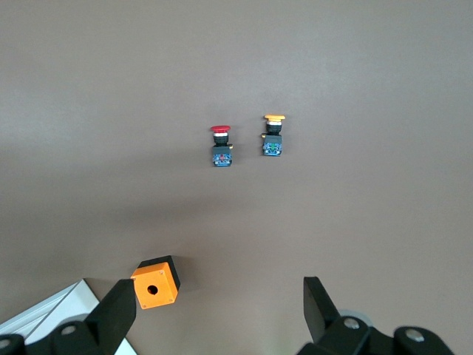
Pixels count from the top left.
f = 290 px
Input: Determine whether the red-capped button is within 10 inches of the end-effector fingertips. Write 1 for yes and 0 for no.
Output: 0
